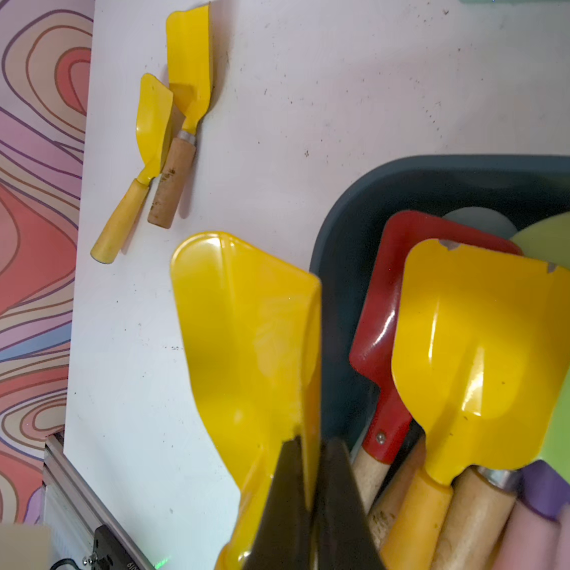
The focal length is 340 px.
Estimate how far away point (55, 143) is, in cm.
51.9
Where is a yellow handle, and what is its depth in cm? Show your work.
Pixel: (120, 223)
Edges: (99, 261), (142, 184)
Size in the image = √((142 − 99)² + (261 − 184)²) = 88 px
Physical size ≈ 10.1 cm
Depth = focal length × physical size / size in the image = 340 × 10.1 / 88 = 39.0 cm
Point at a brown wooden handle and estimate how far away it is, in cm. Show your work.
Pixel: (177, 168)
Edges: (156, 224), (186, 140)
Size in the image = √((186 − 156)² + (224 − 140)²) = 89 px
Physical size ≈ 8.1 cm
Depth = focal length × physical size / size in the image = 340 × 8.1 / 89 = 30.9 cm
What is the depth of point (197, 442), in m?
0.33
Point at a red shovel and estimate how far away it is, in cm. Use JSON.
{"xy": [412, 227], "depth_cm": 16.1}
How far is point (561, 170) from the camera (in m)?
0.11
